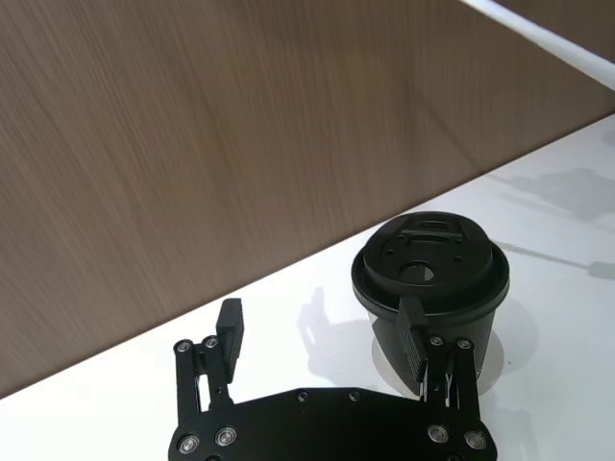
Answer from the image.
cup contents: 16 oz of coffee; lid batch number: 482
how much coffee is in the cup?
there are 16 oz of coffee in the cup.
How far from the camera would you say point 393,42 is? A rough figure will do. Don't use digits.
fifteen inches
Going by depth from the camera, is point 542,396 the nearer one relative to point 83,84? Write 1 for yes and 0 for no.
1
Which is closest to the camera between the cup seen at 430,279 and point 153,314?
the cup seen at 430,279
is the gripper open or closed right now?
it's open
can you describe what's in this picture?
a black two-fingered gripper is in front of a dark cup with a black lid on a white surface, with a brown wood-grain panel behind it.
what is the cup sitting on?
the cup is sitting on a white surface.
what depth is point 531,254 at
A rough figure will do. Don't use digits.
fourteen inches
